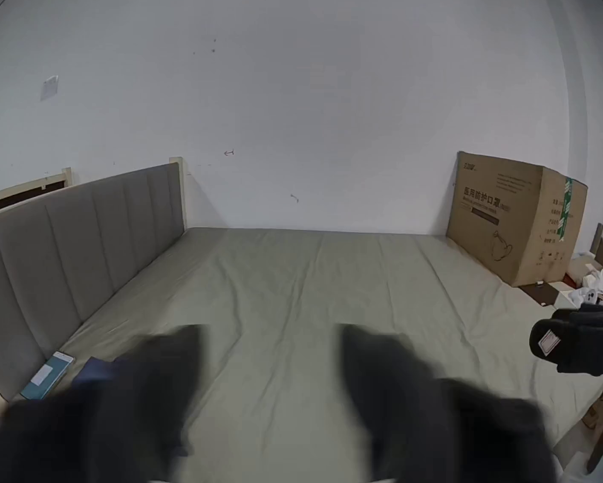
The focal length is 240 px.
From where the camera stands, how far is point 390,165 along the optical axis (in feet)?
3.81

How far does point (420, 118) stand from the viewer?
1.07 meters

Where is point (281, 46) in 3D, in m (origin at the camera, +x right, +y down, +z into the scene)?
(-0.066, -0.930, 0.912)

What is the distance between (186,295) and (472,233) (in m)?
1.32

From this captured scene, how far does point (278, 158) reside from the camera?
1.13 meters

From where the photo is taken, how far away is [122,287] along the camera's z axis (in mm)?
641

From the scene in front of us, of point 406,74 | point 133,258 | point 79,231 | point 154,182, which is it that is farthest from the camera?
point 406,74

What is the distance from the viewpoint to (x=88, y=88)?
86.3 centimetres

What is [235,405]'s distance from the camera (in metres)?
0.36

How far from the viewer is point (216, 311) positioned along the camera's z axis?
606mm

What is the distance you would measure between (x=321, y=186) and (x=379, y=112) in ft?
1.57

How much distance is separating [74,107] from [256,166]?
1.29 m

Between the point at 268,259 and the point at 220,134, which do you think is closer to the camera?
the point at 268,259

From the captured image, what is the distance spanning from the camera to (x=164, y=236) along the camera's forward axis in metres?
0.94

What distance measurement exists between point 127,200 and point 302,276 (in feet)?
2.13

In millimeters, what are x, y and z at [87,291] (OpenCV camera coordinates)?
(-575, 150, 479)

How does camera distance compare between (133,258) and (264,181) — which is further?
(264,181)

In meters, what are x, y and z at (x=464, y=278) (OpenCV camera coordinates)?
(0.654, 0.153, 0.835)

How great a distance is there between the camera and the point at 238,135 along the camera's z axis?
3.530 ft

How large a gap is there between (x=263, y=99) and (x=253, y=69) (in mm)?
166

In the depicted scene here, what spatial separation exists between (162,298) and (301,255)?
0.54 metres

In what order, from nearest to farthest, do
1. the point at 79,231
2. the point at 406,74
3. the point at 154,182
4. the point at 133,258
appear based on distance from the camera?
the point at 79,231 < the point at 133,258 < the point at 154,182 < the point at 406,74
